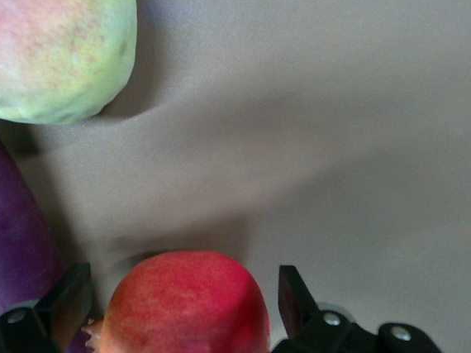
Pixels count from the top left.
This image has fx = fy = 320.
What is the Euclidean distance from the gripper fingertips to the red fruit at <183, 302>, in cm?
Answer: 4.0cm
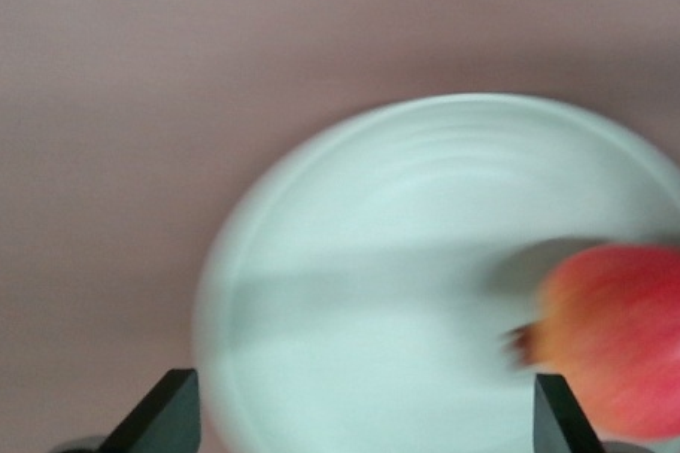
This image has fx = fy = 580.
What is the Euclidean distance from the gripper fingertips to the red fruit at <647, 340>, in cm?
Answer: 10.3cm
